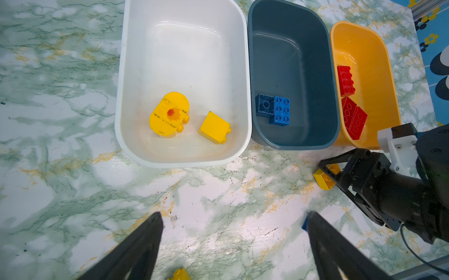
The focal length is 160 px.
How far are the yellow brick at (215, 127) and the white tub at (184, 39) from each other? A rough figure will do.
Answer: 6 inches
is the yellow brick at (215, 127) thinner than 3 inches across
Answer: Yes
